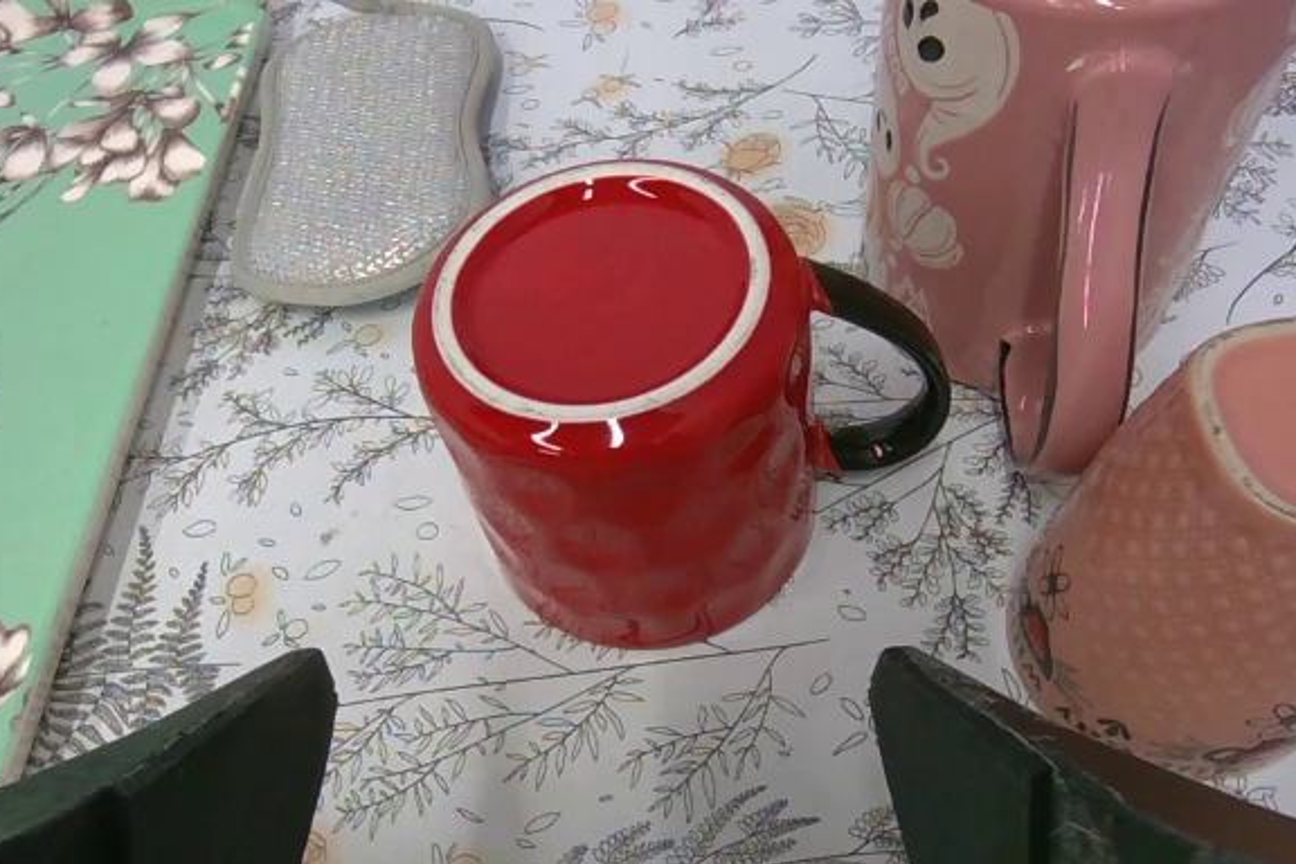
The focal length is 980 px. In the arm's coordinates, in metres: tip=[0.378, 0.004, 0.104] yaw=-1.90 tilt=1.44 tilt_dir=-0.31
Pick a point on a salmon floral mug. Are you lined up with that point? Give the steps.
Salmon floral mug: at (1281, 507)
Spot straight below the gripper: (668, 835)
Offset right in the picture ≈ 0.106 m
Offset up in the picture ≈ 0.020 m
Picture right, in the arm's axes = (cos(yaw), sin(yaw)) = (cos(-1.90), sin(-1.90)) = (-0.323, -0.946)
Picture up, in the arm's axes = (-sin(yaw), cos(yaw)) = (0.946, -0.323)
Move = offset right × picture right + offset up × picture up = 0.106 × (-0.323, -0.946) + 0.020 × (0.946, -0.323) = (-0.015, -0.107) m
New position = tip + move = (0.378, 0.004) + (-0.015, -0.107) = (0.363, -0.103) m
Length of the move = √((-0.015)² + (-0.107)²) = 0.108 m
Lined up (within 0.02 m)? 0.108 ≥ 0.02, so no
